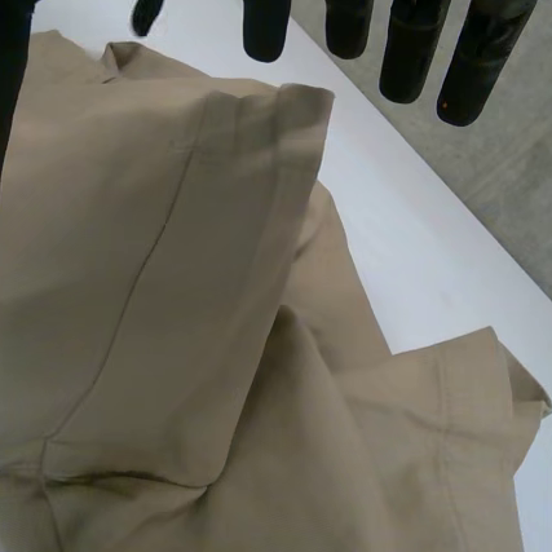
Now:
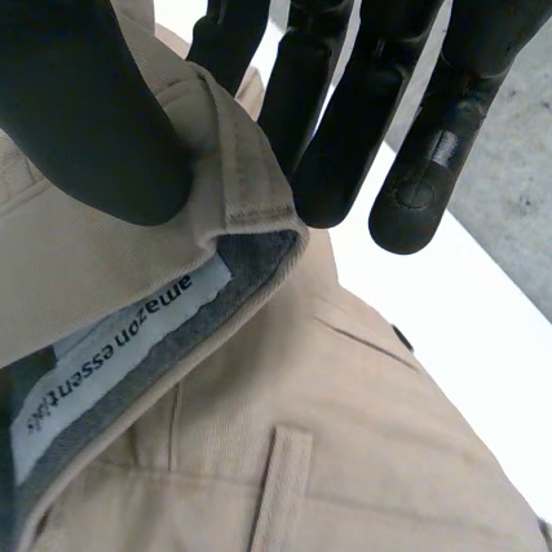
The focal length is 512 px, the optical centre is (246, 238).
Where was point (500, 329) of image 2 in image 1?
out of view
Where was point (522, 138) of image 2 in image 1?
out of view
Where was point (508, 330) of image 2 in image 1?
out of view
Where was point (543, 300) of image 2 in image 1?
out of view
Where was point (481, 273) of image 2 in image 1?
out of view
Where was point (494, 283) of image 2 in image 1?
out of view
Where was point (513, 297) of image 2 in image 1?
out of view
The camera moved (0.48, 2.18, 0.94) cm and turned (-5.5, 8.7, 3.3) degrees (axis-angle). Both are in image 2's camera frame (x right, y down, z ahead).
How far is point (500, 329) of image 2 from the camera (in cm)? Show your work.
Same point in image 1: out of view, so can't triangulate
Estimated depth ≈ 55.1 cm
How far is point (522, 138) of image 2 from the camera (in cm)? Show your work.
Same point in image 1: out of view, so can't triangulate
Estimated depth ≈ 62.1 cm
